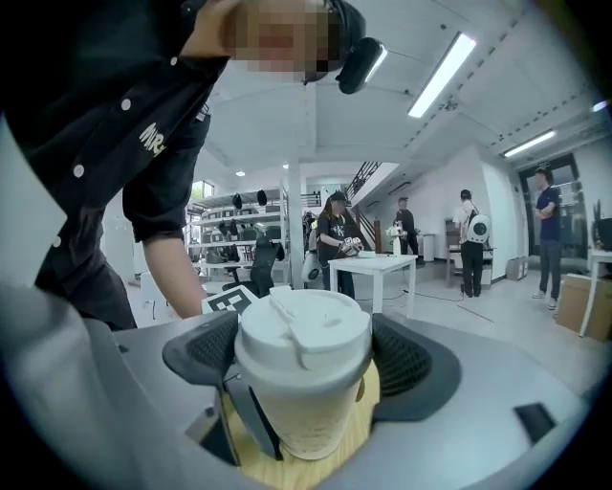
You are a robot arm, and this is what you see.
From the viewpoint of this shot, is the spot at <424, 260> under 1 m away? (Y/N) -> N
I'm trying to tell which is farther from the camera, the spot at <343, 115> or the spot at <229, 210>. -> The spot at <229, 210>
The spot at <301, 255> closer than 4.4 m to the lens? (Y/N) -> Y
Along the viewing direction, how far away is the spot at <213, 139>? -> 2.11 m
depth of the spot at <269, 141> -> 2.48 m
How far off is the spot at <213, 216> from whoever took this picture? -> 2.60 m
What's the length of the vector from the spot at <229, 210> to the spot at <343, 115>? -> 2.60 m
